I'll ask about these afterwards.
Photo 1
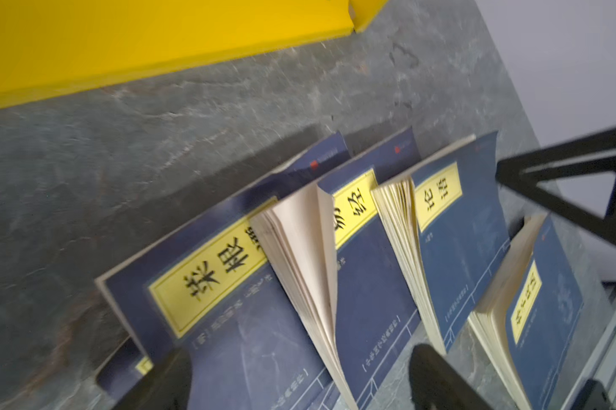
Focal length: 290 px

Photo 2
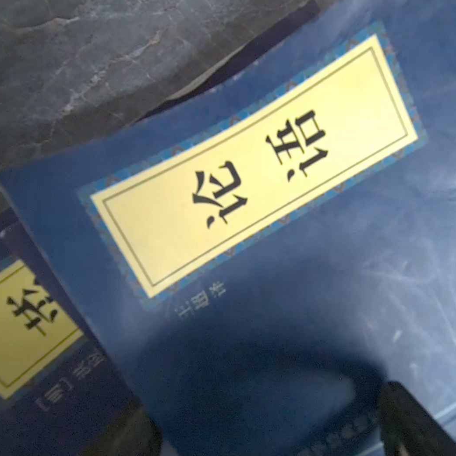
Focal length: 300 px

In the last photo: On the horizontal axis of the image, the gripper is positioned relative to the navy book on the left.
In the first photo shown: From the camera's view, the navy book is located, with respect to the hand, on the left.
